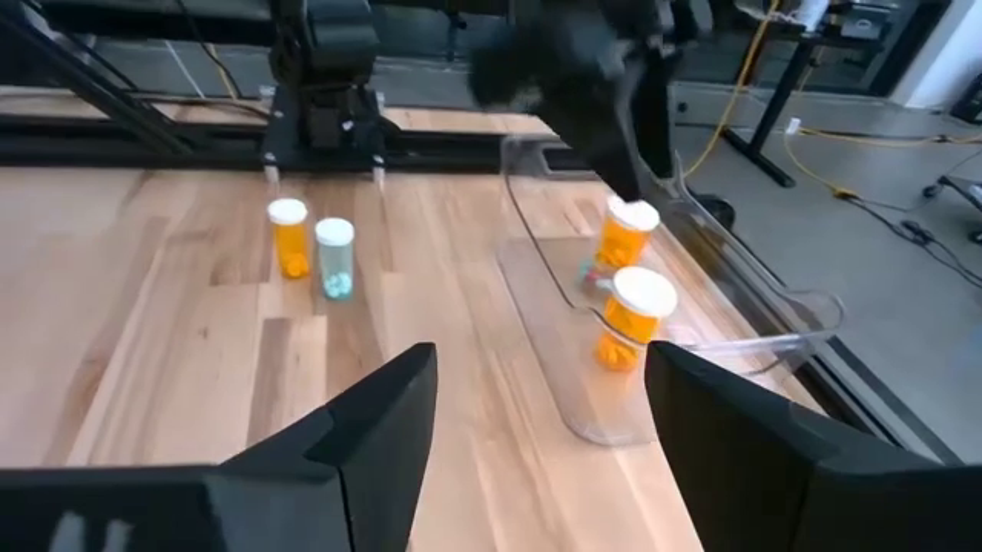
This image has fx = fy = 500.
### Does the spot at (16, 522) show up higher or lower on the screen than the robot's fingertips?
lower

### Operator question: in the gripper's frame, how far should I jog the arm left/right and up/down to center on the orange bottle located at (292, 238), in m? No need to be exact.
left: 0.17m, down: 0.05m

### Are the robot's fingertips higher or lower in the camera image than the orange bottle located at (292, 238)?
lower

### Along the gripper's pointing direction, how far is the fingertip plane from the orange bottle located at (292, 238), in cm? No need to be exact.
~27cm

